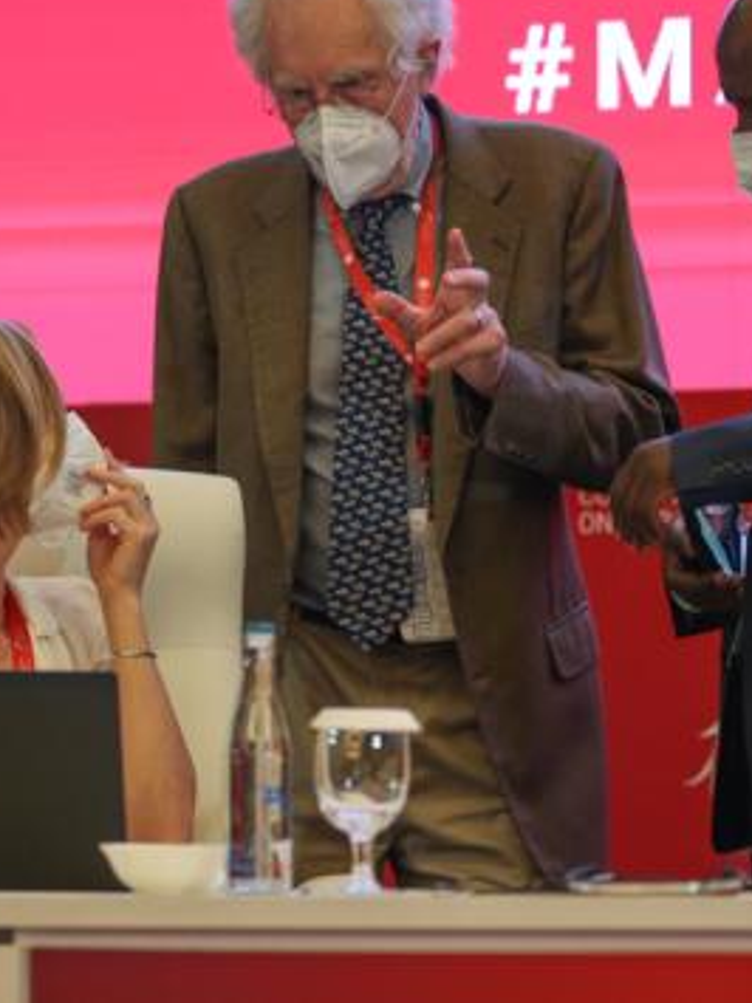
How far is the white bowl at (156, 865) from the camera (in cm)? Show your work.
Endpoints: (107, 866), (225, 867)
Actual size ≈ 8.8 cm
Apparent size = √((225 − 107)² + (867 − 866)²) = 118 px
Focal length ≈ 5650 px
Distance from the camera = focal length × actual size ÷ apparent size = 5650 × 8.8 ÷ 118 = 421.4 cm
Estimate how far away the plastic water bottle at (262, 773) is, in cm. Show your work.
Endpoints: (258, 621), (258, 892)
Actual size ≈ 23.4 cm
Apparent size = 892 − 621 = 271 px
Distance from the camera = focal length × actual size ÷ apparent size = 5650 × 23.4 ÷ 271 = 487.9 cm
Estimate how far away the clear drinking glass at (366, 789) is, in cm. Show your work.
Endpoints: (366, 707), (366, 894)
Actual size ≈ 15.6 cm
Apparent size = 894 − 707 = 187 px
Distance from the camera = focal length × actual size ÷ apparent size = 5650 × 15.6 ÷ 187 = 471.3 cm
